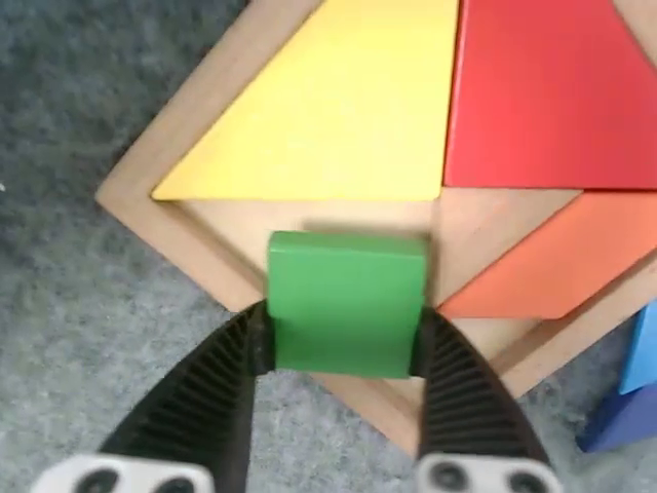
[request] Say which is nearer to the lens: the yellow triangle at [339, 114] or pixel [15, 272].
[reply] The yellow triangle at [339, 114].
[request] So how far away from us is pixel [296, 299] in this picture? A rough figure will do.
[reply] 11 centimeters.
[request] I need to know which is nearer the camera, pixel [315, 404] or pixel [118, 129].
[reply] Pixel [118, 129].
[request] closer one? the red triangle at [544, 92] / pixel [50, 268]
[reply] The red triangle at [544, 92].
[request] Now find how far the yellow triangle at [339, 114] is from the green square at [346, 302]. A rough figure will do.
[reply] 4 centimeters.
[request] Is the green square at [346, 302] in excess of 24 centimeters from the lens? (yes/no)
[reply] No.
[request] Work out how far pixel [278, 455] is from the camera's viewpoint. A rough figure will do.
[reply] 15 centimeters.
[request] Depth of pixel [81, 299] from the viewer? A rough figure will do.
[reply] 13 centimeters.
